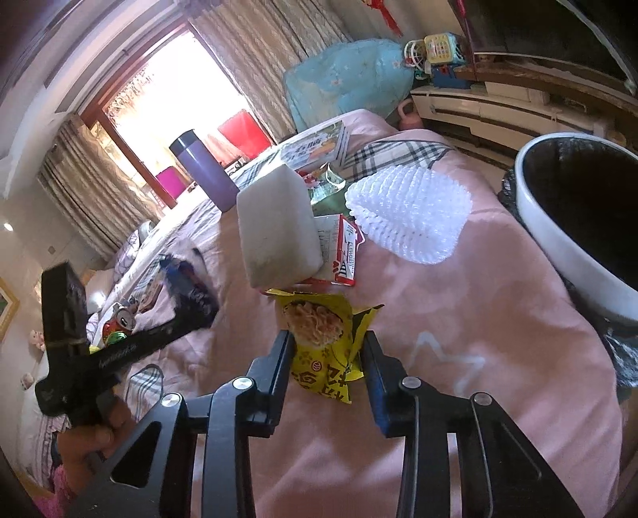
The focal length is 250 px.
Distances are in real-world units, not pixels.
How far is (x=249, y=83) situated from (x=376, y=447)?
225.7 cm

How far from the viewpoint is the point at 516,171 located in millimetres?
119

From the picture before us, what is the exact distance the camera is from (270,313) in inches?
8.16

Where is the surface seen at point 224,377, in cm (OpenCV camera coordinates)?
(-8.5, 8.8, 18.4)

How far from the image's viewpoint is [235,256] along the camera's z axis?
1.021 ft

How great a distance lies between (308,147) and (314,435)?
42.1 centimetres

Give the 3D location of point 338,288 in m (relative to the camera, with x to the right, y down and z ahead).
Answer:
(0.010, 0.010, 0.170)

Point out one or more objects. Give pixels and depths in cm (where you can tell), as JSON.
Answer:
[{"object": "white foam block", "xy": [275, 227], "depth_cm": 15.6}, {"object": "red-and-white carton", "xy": [342, 255], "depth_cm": 15.6}, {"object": "white bin", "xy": [558, 247]}, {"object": "white foam net", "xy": [410, 210]}, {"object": "yellow noodle packet", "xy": [323, 358], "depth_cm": 11.2}]

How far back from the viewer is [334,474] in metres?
0.096

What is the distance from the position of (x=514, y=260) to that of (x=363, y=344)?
0.102 metres

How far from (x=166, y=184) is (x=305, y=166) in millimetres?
3003

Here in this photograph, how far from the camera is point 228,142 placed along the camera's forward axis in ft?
8.782

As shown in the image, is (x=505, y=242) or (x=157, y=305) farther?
(x=157, y=305)

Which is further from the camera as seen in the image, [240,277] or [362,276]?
[240,277]

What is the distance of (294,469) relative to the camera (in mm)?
109

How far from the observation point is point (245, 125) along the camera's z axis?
2.584 meters

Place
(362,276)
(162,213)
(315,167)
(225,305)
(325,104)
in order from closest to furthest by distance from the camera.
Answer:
1. (362,276)
2. (225,305)
3. (315,167)
4. (325,104)
5. (162,213)

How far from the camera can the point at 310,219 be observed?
0.510 feet
